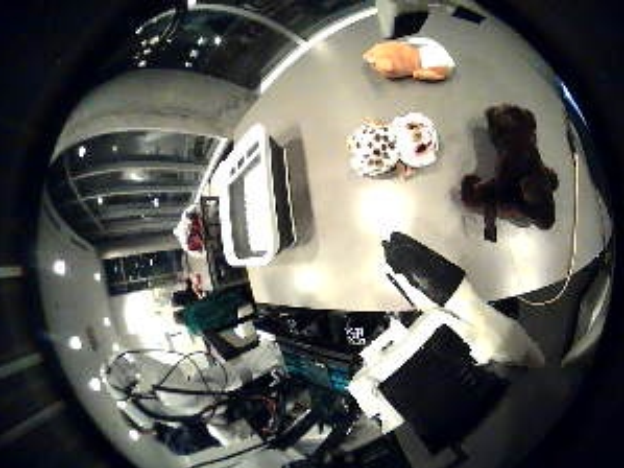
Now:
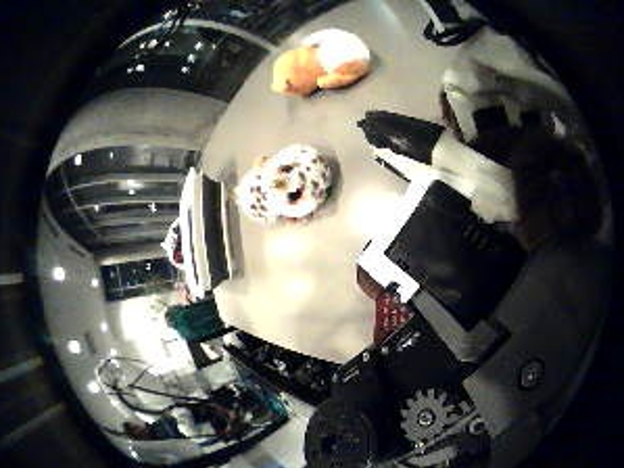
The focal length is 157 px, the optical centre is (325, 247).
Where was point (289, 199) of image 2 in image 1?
[415, 150]
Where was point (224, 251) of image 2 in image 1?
[290, 215]
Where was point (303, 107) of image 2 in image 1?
[390, 88]
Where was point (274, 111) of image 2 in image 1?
[355, 87]
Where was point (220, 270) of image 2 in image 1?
[287, 233]
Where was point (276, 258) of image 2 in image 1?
[369, 213]
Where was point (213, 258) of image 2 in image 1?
[282, 219]
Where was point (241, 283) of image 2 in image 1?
[302, 251]
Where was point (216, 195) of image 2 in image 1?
[281, 158]
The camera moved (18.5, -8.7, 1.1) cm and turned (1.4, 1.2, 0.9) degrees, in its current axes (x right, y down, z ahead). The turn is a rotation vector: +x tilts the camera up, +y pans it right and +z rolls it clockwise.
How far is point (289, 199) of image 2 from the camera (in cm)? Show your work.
Match in image 1: (415, 150)
Lens distortion: too large to triangulate
Estimated depth ≈ 20.3 cm
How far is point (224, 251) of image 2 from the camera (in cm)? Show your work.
Match in image 1: (290, 215)
Lens distortion: too large to triangulate
Estimated depth ≈ 40.7 cm
